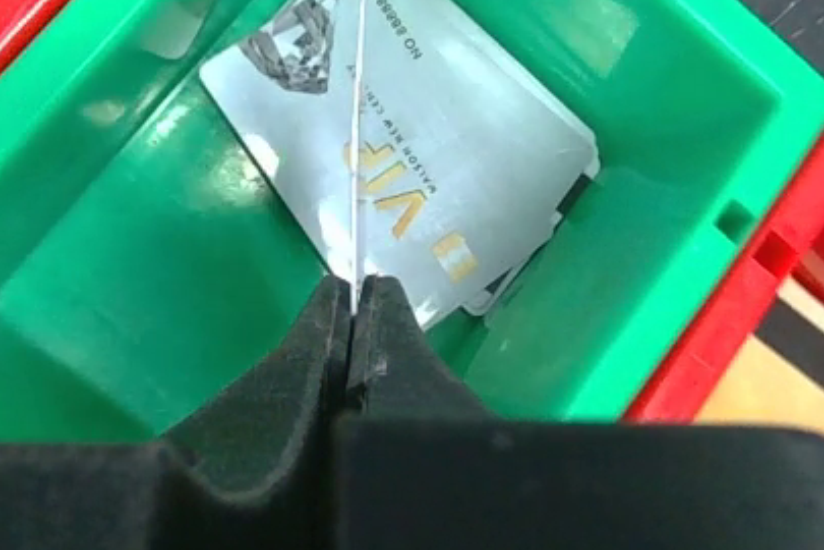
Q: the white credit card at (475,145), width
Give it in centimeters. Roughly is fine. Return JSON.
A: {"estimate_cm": 9}
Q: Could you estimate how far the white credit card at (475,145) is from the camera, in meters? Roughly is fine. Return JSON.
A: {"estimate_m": 0.23}
